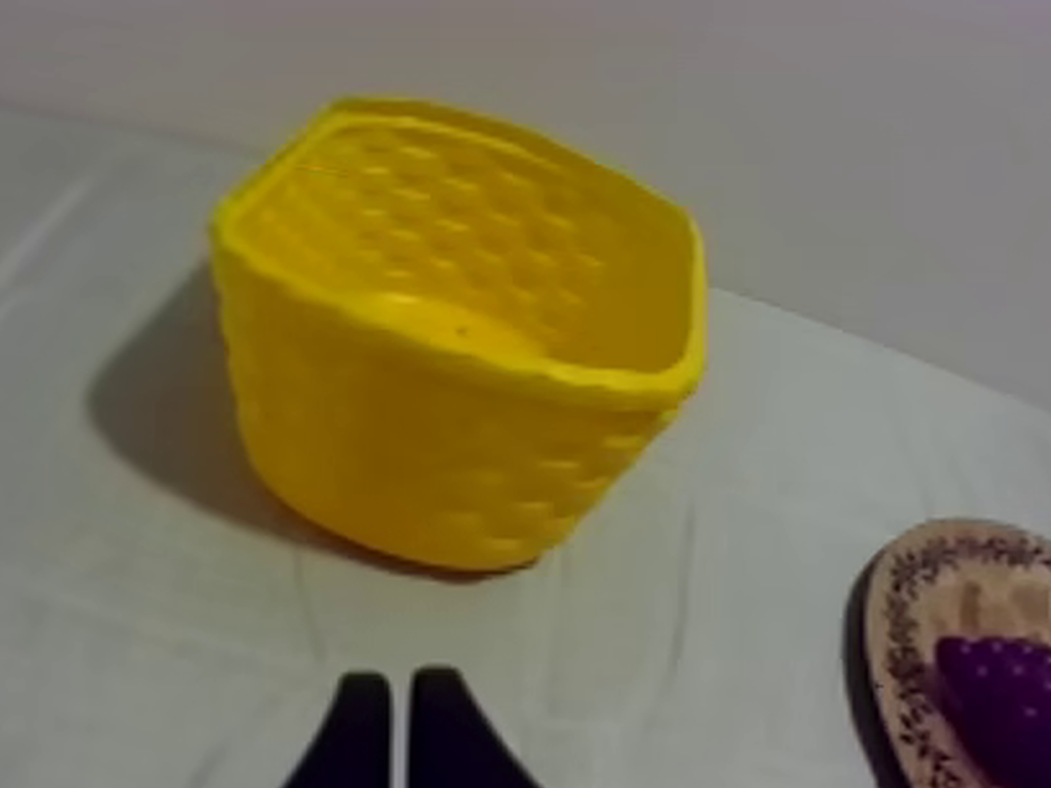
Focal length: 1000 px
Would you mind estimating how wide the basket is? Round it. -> Roughly 17 centimetres
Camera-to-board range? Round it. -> Roughly 48 centimetres
